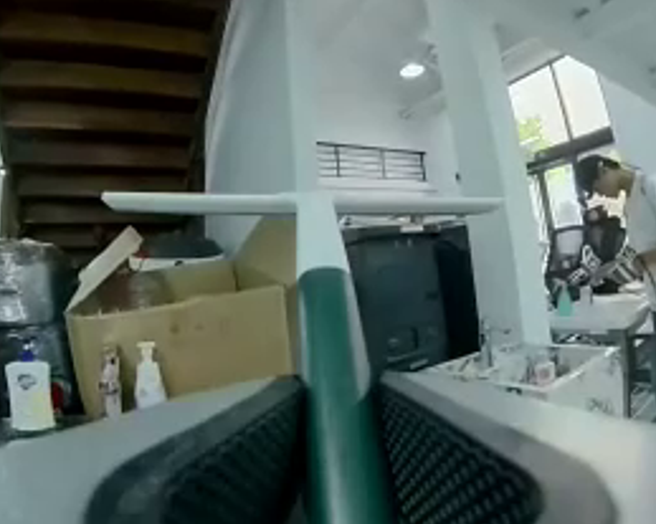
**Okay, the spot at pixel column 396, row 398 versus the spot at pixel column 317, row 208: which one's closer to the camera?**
The spot at pixel column 396, row 398

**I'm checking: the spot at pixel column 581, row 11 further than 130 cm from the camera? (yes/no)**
Yes

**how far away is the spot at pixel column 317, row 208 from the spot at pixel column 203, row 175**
About 275 cm

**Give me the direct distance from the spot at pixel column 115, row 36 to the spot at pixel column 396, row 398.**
About 218 cm

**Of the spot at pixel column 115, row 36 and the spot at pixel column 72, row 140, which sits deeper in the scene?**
The spot at pixel column 72, row 140

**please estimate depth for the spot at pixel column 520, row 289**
About 150 cm

